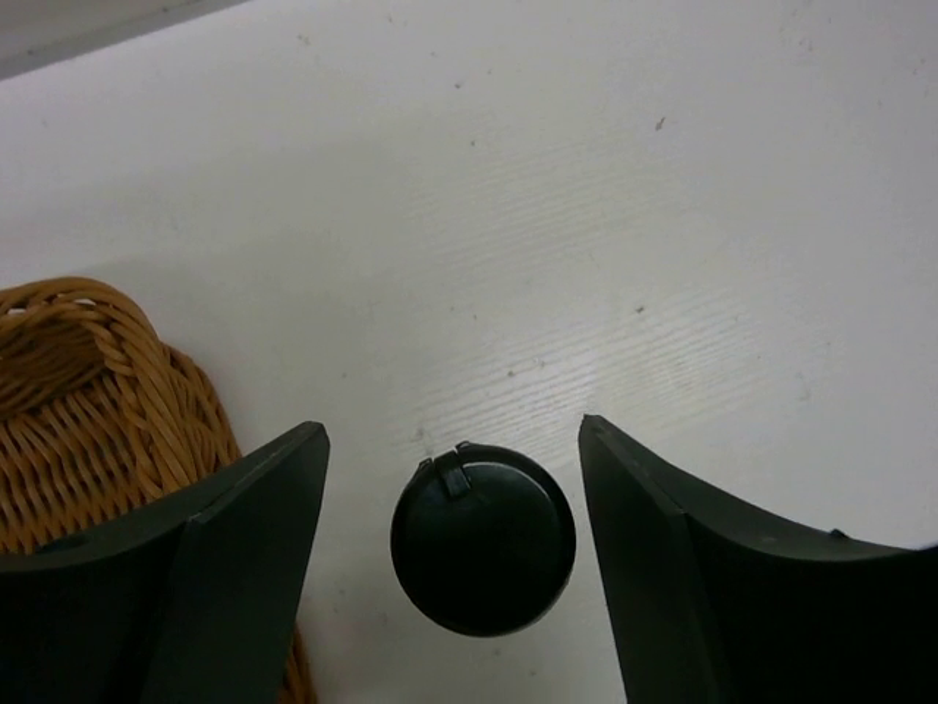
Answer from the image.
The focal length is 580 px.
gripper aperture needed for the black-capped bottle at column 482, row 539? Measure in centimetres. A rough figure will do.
roughly 4 cm
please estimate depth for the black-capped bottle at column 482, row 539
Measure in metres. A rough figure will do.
About 0.12 m from the camera.
